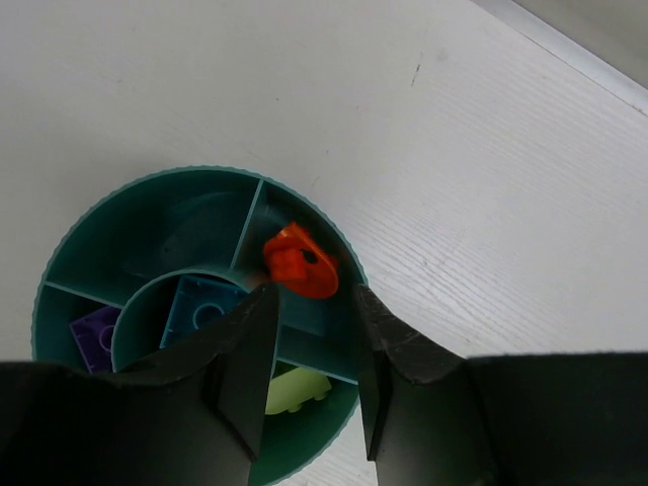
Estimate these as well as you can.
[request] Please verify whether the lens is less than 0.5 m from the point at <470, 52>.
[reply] Yes
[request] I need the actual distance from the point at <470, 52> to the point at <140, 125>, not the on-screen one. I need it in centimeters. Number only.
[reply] 23.2
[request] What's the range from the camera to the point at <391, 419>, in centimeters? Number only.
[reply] 6.0
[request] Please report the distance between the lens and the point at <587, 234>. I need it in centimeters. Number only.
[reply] 28.8
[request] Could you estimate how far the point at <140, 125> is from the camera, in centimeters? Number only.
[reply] 25.8
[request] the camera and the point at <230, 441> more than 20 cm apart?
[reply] No
